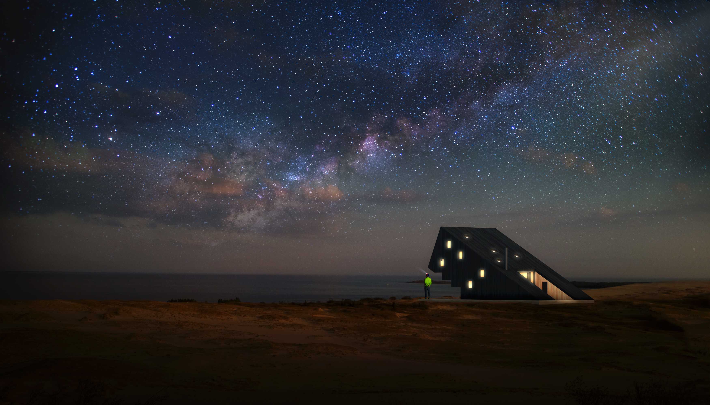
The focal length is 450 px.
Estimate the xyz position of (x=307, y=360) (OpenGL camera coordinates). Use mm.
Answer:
(-1162, -3900, -11086)

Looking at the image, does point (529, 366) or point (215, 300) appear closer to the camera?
point (529, 366)

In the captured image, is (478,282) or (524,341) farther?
(478,282)

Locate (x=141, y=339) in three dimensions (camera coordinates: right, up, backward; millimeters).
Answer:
(-6245, -4008, -13164)

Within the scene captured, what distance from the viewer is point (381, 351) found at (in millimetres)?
13062

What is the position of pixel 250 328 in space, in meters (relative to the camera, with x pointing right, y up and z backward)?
(-3.92, -4.73, -16.92)

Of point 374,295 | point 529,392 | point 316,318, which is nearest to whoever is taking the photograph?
point 529,392

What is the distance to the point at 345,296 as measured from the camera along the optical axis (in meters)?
74.4

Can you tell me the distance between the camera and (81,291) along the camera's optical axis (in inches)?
3127

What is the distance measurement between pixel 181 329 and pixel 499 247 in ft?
84.2

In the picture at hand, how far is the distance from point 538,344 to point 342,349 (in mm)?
6823

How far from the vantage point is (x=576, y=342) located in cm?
1550

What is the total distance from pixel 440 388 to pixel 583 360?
18.3 ft

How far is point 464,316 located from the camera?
23391 millimetres

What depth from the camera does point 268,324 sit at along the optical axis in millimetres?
18156

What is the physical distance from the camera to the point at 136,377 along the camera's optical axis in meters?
8.67

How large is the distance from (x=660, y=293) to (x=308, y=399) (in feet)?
141

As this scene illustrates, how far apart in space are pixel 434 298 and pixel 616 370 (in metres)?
23.0

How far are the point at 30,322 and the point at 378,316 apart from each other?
47.4ft

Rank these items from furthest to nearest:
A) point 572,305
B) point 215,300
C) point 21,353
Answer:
point 215,300
point 572,305
point 21,353

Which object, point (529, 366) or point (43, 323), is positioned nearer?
point (529, 366)

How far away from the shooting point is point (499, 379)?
9625 millimetres

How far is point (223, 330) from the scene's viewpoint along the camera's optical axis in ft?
51.4
